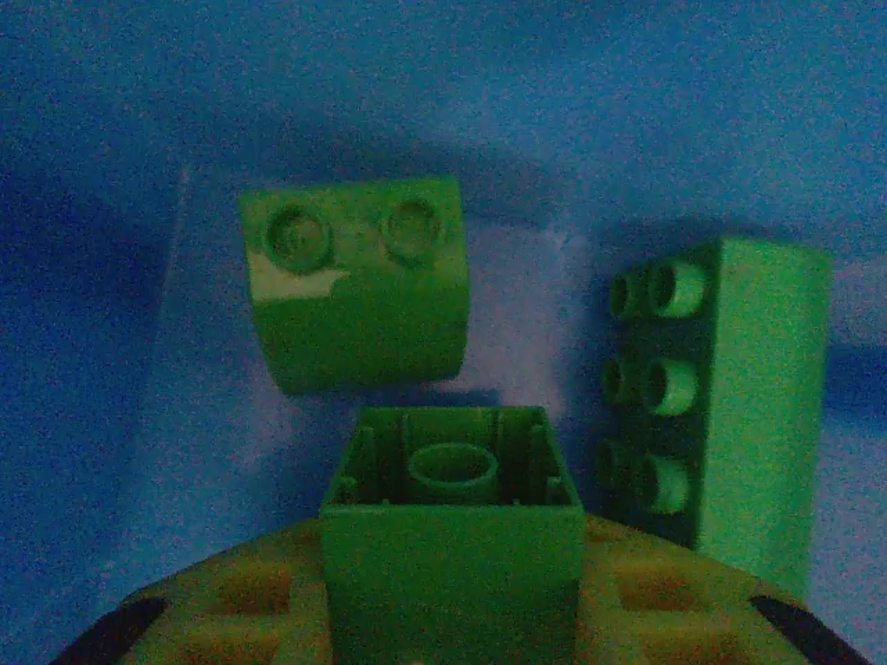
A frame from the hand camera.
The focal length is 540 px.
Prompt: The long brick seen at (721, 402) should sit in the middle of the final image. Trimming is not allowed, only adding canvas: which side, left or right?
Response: Right

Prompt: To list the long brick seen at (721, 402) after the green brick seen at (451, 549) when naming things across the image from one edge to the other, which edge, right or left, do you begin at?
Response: Left

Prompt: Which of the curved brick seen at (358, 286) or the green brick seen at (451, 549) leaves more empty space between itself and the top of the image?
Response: The green brick

